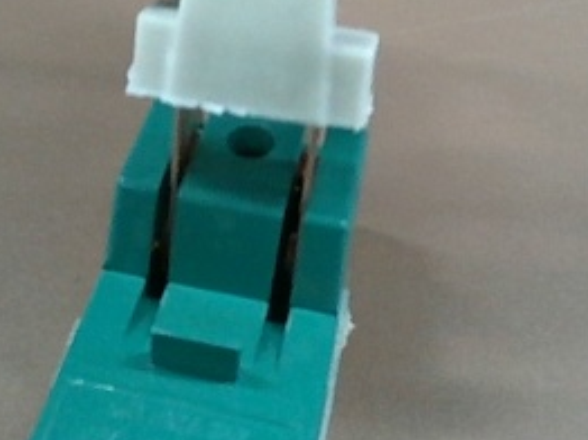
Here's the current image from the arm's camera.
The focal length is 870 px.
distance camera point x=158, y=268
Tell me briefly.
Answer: In this image, the depth of point x=158, y=268 is roughly 15.6 cm.
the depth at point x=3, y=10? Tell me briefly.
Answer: The distance between the lens and point x=3, y=10 is 25.8 cm.
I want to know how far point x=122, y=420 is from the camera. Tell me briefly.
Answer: The z-distance from the camera to point x=122, y=420 is 13.3 cm.
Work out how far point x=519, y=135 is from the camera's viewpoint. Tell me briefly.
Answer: In this image, the depth of point x=519, y=135 is roughly 24.0 cm.
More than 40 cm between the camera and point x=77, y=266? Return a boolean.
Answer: false
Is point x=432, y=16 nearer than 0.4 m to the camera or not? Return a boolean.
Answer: true
